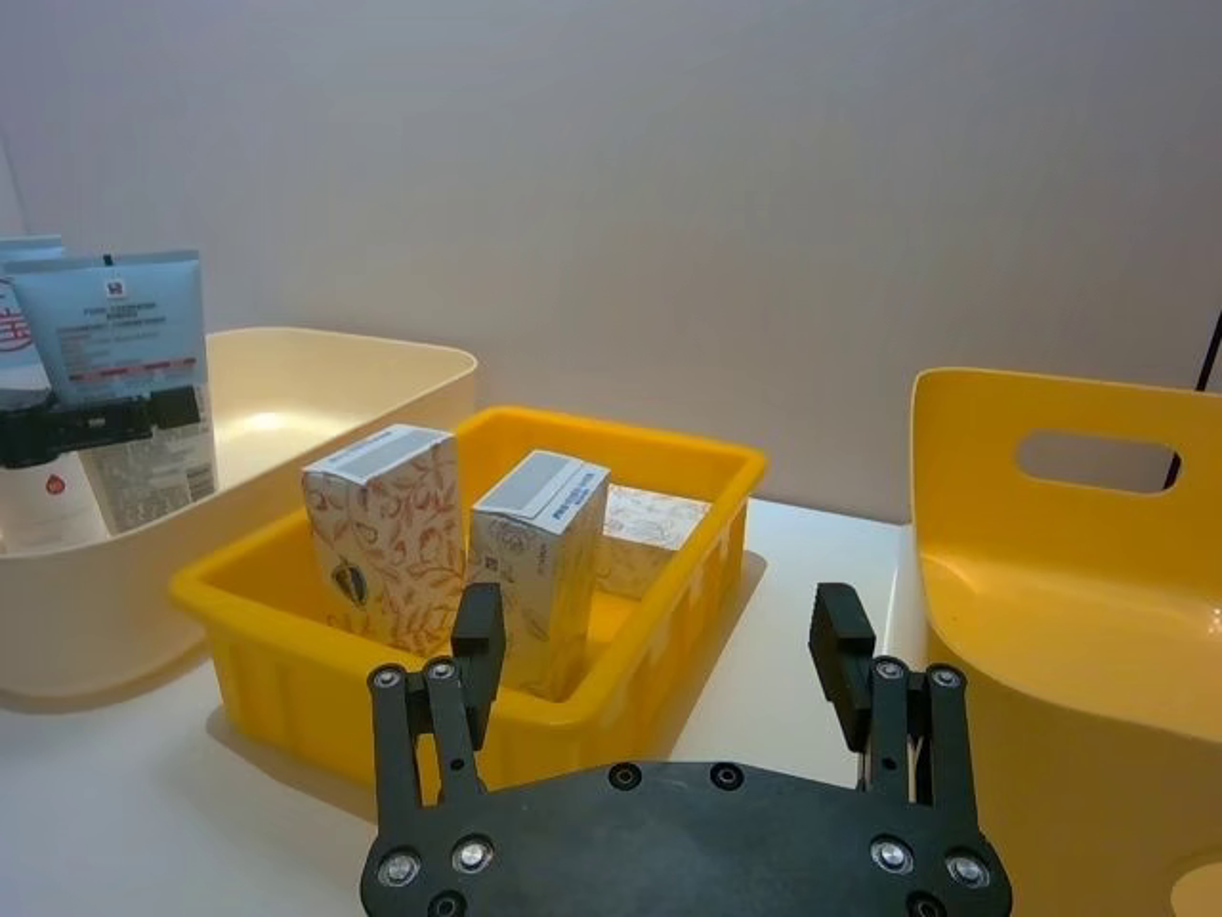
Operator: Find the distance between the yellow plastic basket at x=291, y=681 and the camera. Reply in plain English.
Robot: The depth is 271 mm.
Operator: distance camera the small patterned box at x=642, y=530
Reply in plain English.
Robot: Maybe 396 mm.
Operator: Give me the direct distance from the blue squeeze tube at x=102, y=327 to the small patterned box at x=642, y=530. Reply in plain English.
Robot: I'd say 275 mm.
